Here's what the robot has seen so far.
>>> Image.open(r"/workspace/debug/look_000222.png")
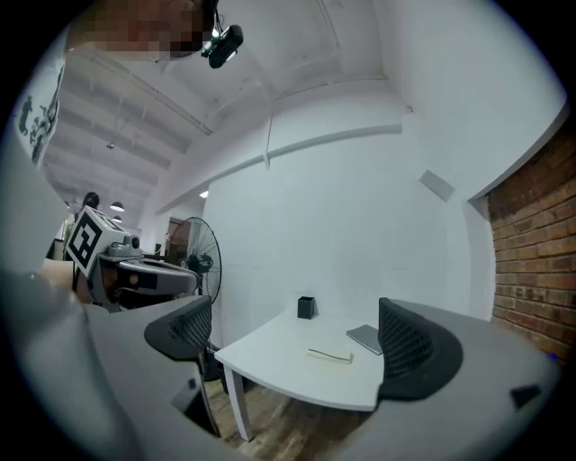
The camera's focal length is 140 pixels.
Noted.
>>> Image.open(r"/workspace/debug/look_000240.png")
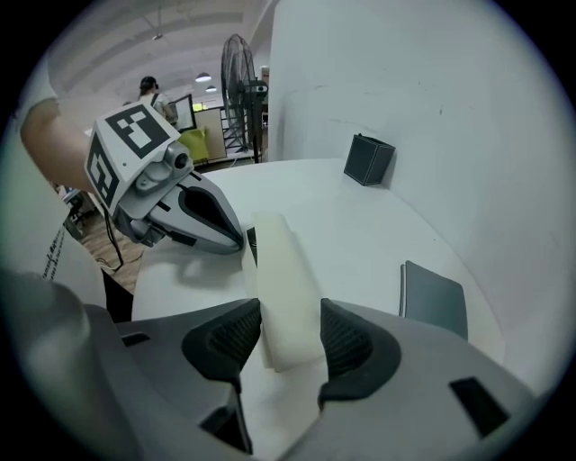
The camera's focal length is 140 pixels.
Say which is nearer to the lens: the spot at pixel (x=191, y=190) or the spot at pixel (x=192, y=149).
the spot at pixel (x=191, y=190)
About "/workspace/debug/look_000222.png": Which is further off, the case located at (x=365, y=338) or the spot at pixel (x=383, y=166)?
the spot at pixel (x=383, y=166)
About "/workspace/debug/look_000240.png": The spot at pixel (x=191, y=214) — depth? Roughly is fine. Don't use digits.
one hundred twenty-eight millimetres
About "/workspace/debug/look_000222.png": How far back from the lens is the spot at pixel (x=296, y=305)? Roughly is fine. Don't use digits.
nine hundred forty millimetres
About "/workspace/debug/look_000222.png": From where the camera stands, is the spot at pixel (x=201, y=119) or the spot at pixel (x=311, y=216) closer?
the spot at pixel (x=311, y=216)
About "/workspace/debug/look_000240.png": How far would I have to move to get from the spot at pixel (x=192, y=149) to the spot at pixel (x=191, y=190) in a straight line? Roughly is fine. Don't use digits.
two thousand four hundred eighty-seven millimetres
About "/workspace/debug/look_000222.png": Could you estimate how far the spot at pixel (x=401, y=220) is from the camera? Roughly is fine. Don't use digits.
seven hundred fifty millimetres
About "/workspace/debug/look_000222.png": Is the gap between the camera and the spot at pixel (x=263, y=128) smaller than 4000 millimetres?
yep
